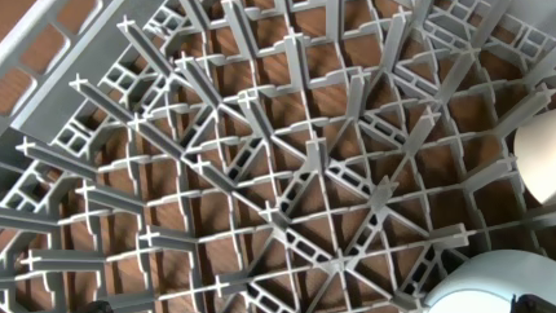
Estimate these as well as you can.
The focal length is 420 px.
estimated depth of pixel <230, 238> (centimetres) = 34.4
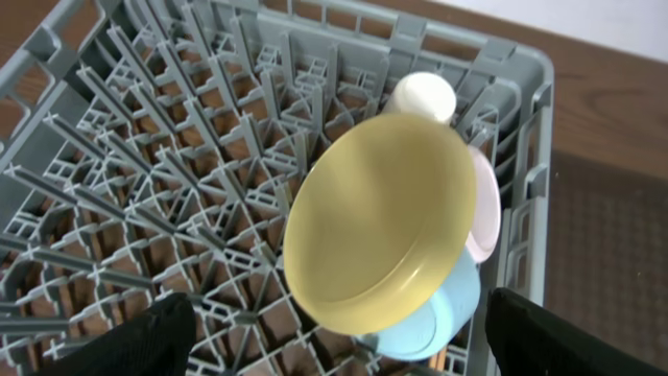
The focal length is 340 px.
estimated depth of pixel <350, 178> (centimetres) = 27.8
